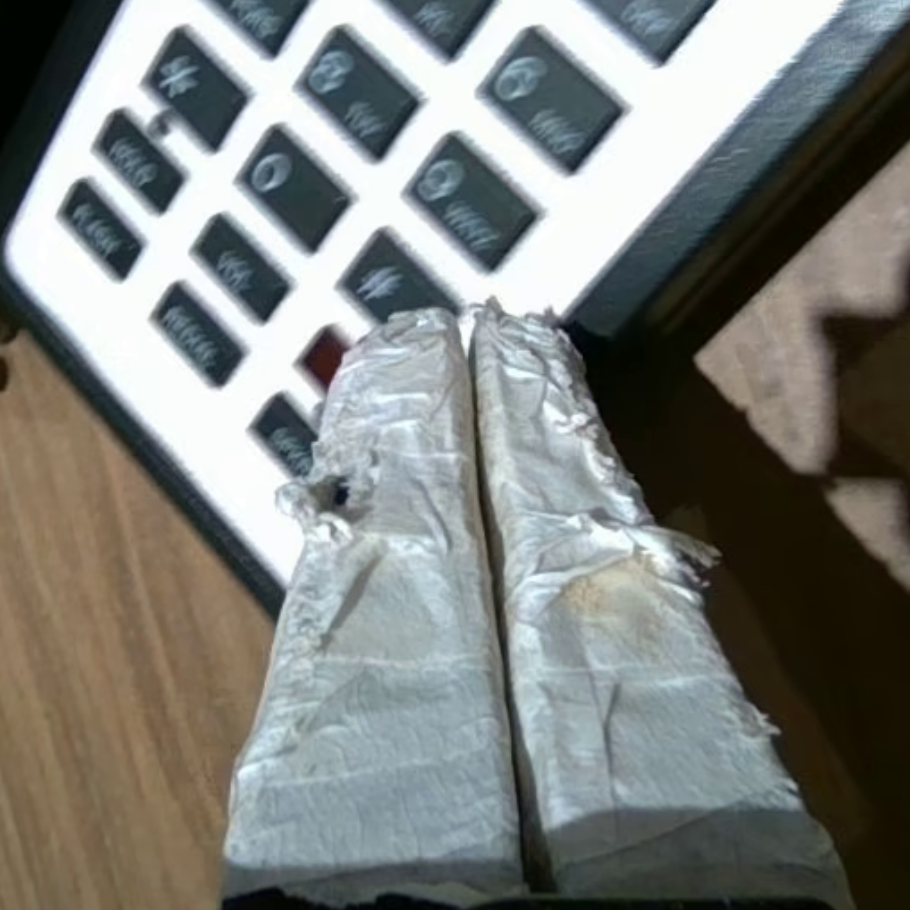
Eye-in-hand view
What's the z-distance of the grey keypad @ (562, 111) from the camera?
about 12.8 centimetres

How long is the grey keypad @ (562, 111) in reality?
about 1.4 centimetres

